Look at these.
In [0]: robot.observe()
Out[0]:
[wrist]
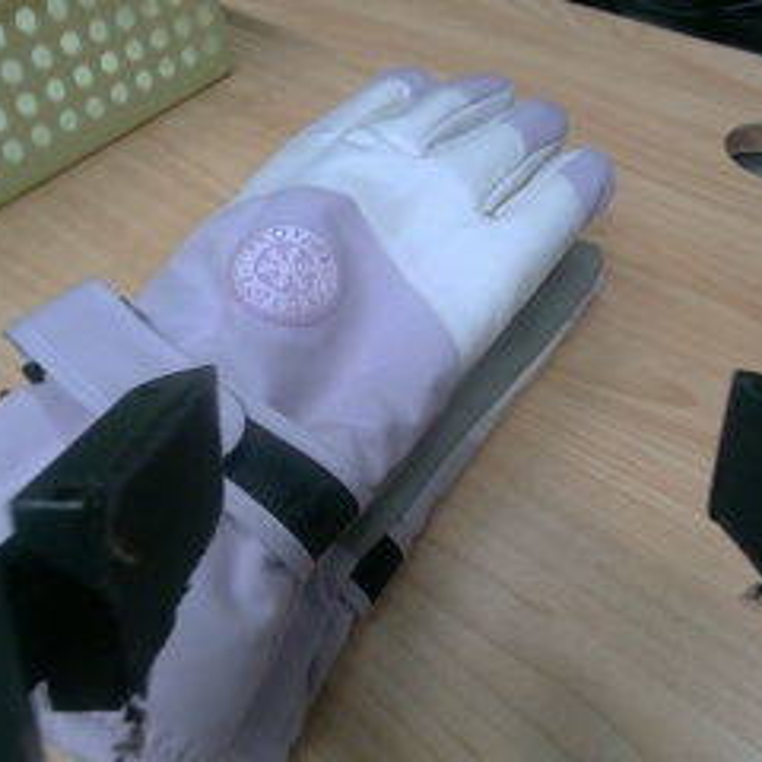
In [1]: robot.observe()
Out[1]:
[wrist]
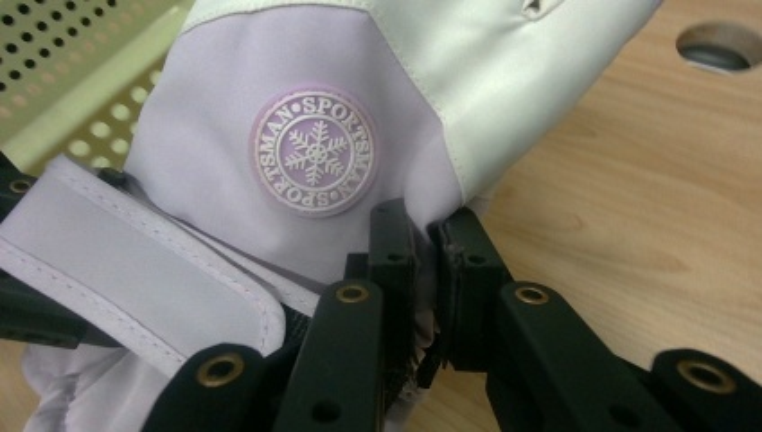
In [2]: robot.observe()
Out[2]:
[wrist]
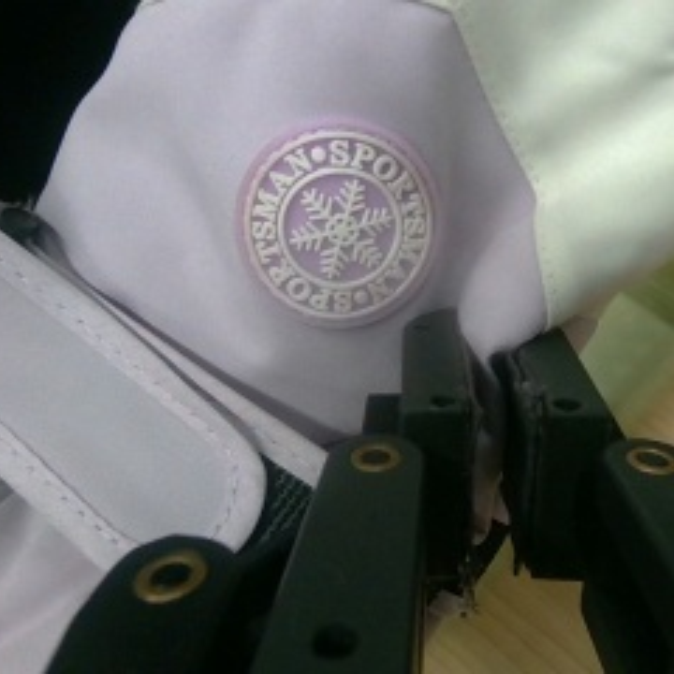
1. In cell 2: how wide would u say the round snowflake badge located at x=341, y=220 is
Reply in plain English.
roughly 2.9 cm
